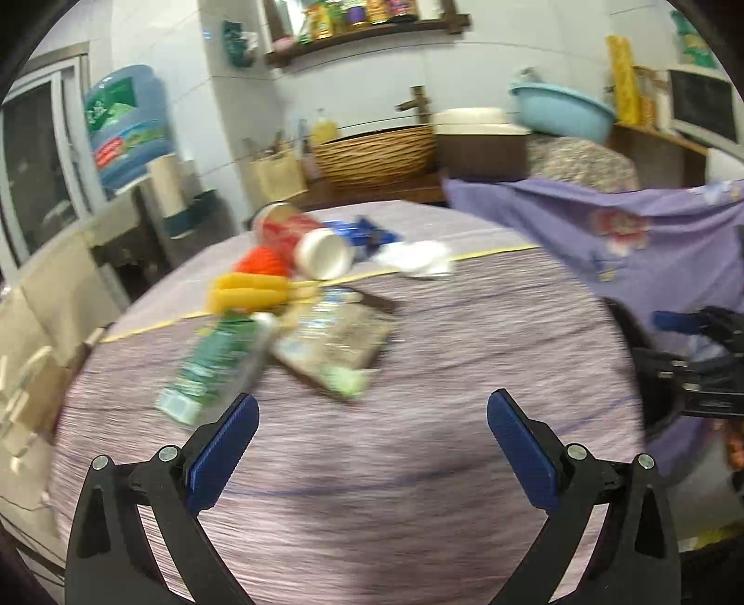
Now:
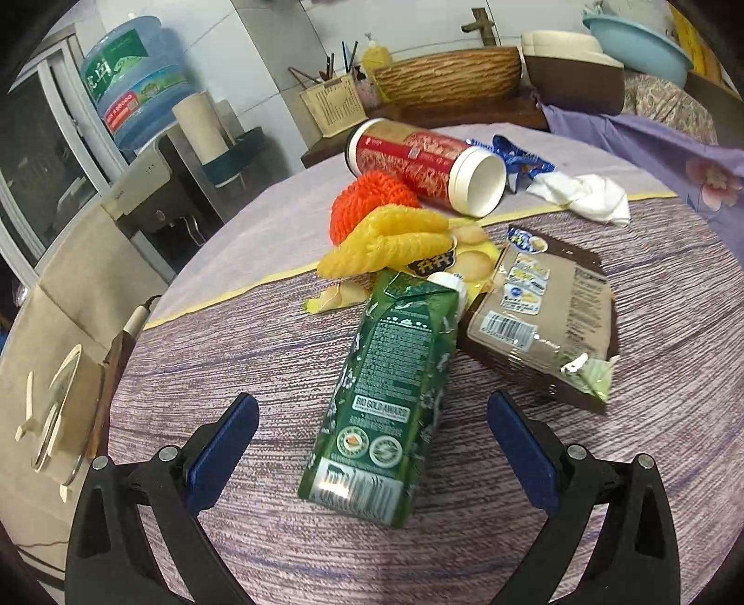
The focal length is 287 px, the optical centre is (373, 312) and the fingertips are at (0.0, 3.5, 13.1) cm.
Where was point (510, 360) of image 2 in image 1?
[293, 368]
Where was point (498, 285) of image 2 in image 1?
[300, 321]
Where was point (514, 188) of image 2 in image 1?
[365, 257]
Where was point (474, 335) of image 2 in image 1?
[275, 352]
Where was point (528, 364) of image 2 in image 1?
[301, 371]
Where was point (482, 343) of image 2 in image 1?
[280, 357]
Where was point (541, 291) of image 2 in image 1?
[330, 326]
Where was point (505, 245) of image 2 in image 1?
[322, 298]
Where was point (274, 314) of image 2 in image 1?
[186, 338]
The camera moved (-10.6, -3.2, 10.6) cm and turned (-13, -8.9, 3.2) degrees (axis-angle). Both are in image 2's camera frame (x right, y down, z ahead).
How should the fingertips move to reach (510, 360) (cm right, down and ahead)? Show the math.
Same point in image 1: (293, 368)
Lens distortion: too large to triangulate
Estimated depth ≈ 14.2 cm
Right of the camera ≈ 7.5 cm
Down from the camera ≈ 2.6 cm
From the fingertips = (right, down, depth) − fingertips = (7.5, 2.6, 14.2) − (0.0, 3.5, 13.1) = (7.5, -0.9, 1.1) cm
Between the fingers? no
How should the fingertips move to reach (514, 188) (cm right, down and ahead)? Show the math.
Same point in image 1: (365, 257)
Lens distortion: too large to triangulate
Estimated depth ≈ 24.1 cm
Right of the camera ≈ 14.0 cm
Down from the camera ≈ -12.3 cm
From the fingertips = (right, down, depth) − fingertips = (14.0, -12.3, 24.1) − (0.0, 3.5, 13.1) = (14.0, -15.8, 11.0) cm
Between the fingers? no
